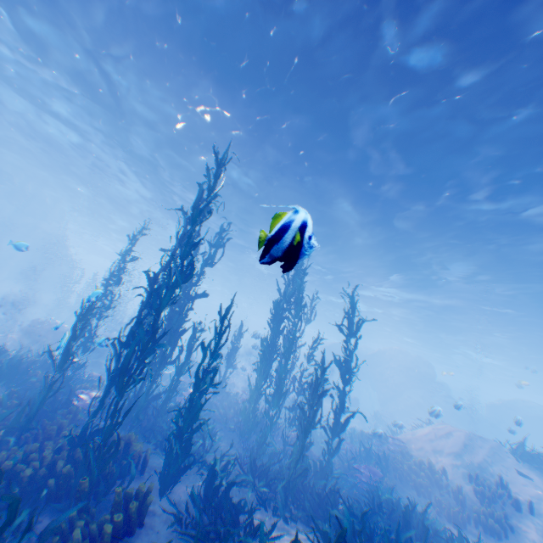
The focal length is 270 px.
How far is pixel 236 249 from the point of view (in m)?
26.9

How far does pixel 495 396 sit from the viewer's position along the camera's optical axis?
72.9 m

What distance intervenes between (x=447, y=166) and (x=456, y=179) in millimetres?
861

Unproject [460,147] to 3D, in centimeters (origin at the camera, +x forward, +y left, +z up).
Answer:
(970, -675, 444)

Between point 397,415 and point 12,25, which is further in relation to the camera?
point 397,415

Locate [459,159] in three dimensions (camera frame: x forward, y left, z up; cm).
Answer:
(1019, -705, 419)

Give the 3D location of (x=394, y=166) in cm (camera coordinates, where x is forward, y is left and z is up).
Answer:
(1142, -516, 441)

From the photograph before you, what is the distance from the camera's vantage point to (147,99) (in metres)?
12.2

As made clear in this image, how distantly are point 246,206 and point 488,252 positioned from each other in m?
14.4

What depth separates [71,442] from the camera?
6055 mm

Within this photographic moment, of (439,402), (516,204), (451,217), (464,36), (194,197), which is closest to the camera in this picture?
(464,36)

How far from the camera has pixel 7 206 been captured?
2784cm

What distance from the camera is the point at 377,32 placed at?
24.2ft

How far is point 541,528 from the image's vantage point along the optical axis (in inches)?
357

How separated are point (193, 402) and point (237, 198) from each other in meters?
13.8

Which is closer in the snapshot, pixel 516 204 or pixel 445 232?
pixel 516 204

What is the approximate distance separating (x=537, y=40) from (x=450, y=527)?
14.6m

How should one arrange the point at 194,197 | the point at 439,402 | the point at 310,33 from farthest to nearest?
the point at 439,402, the point at 194,197, the point at 310,33

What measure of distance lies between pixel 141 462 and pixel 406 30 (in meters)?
13.1

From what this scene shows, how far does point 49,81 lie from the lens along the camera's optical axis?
512 inches

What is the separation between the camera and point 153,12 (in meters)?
8.64

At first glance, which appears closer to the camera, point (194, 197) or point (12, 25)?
point (12, 25)

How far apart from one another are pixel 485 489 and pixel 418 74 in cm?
1519
